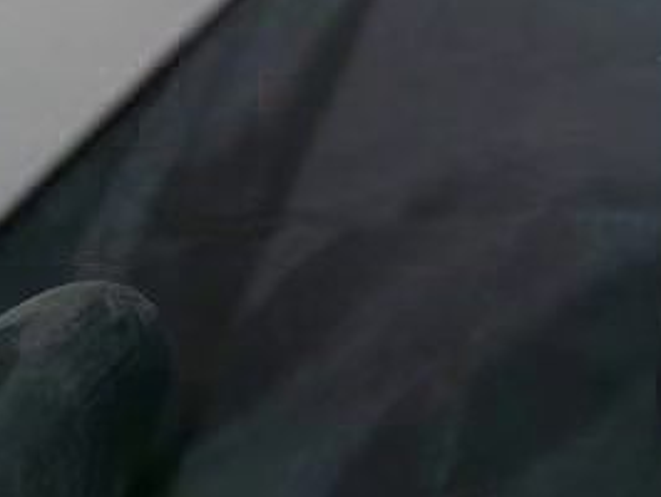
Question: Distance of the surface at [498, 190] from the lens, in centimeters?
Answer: 14.0cm.

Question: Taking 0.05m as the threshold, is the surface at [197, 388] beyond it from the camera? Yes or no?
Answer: Yes.

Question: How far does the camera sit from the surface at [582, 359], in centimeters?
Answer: 10.9cm.

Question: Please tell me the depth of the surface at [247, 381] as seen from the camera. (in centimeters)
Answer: 11.2cm.

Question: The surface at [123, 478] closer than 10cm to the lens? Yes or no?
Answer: Yes.

